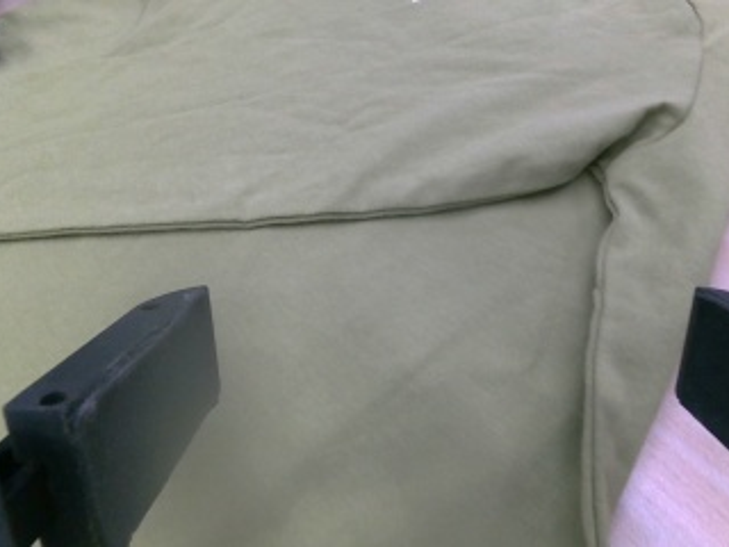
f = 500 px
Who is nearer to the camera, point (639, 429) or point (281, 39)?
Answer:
point (639, 429)
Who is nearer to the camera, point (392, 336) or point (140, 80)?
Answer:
point (392, 336)
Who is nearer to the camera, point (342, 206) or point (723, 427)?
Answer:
point (723, 427)
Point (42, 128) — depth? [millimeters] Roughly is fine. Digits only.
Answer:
222
